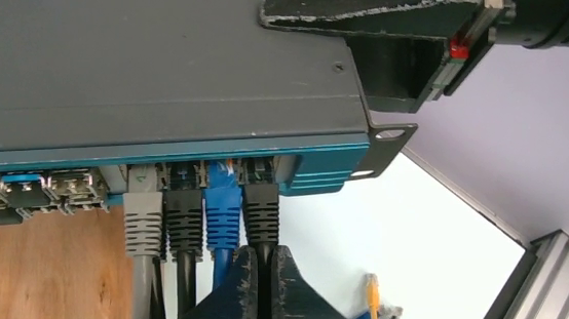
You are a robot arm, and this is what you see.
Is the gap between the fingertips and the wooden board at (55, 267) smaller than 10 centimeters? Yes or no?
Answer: no
